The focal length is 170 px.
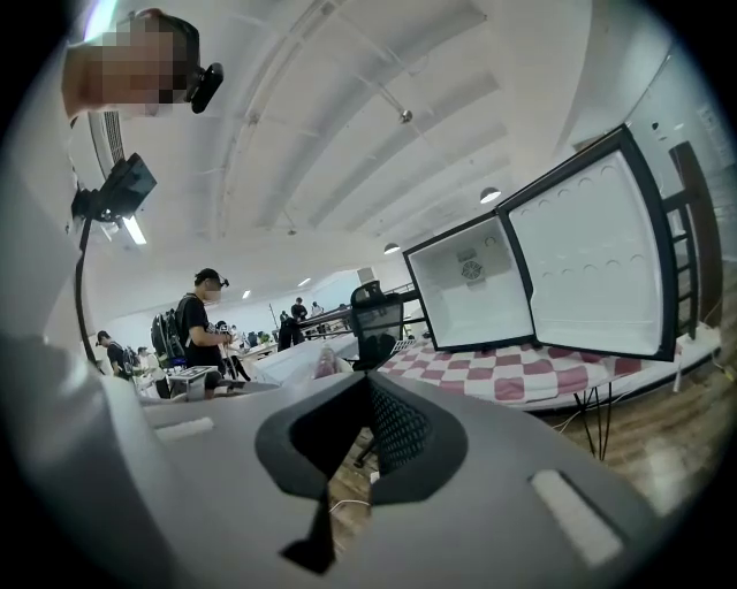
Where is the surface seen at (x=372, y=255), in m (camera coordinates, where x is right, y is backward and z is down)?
(0.093, -5.864, -1.197)

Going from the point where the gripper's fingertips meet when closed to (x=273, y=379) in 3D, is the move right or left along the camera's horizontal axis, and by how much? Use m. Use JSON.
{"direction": "left", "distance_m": 0.745}

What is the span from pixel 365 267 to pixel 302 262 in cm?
200.0

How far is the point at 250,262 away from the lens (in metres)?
4.01

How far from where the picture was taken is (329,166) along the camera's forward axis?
301.0 centimetres

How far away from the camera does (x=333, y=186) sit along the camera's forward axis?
11.934ft

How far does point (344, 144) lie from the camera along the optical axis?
2592 mm

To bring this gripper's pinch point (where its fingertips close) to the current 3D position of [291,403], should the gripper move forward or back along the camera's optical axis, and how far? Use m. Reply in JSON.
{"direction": "back", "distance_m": 0.040}

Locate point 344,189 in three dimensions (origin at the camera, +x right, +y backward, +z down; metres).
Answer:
(-0.599, -3.824, -2.452)

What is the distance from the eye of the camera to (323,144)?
2.40 meters

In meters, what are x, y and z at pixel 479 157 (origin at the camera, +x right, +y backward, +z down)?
(2.722, -3.256, -3.329)

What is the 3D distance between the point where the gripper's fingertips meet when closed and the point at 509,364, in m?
0.63

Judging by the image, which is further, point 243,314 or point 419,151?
point 243,314

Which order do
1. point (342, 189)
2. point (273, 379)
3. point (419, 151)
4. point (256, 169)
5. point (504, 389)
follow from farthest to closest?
1. point (342, 189)
2. point (419, 151)
3. point (256, 169)
4. point (273, 379)
5. point (504, 389)

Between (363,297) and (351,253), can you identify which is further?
(351,253)

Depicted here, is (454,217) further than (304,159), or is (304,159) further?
(454,217)

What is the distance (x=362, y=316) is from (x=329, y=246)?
4.34 m

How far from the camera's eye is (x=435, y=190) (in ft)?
14.61

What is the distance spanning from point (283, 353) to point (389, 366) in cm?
159.3

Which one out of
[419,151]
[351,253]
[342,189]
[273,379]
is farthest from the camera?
[351,253]

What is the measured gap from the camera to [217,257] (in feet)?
11.34

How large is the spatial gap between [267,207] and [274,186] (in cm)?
66.3

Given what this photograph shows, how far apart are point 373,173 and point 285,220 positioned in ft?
8.30

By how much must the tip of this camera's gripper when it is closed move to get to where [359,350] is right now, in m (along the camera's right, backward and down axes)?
(-0.079, -1.344, 0.458)

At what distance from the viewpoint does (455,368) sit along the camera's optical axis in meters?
0.58

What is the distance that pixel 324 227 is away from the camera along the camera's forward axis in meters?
5.11

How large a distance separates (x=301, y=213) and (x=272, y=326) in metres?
3.15
